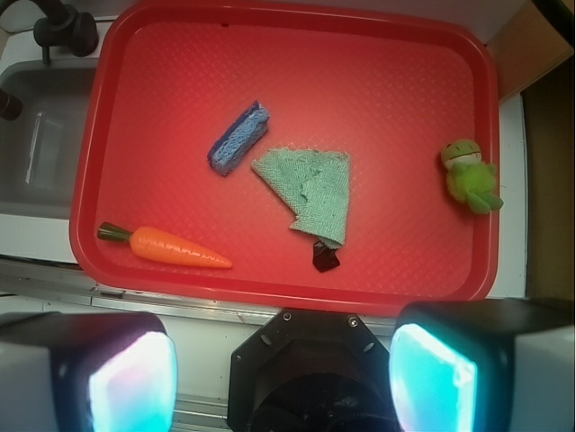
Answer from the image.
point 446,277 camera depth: 27.9 cm
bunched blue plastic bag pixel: not in the image
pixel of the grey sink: 36,148
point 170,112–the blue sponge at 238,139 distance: 8.7 cm
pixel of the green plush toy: 470,175
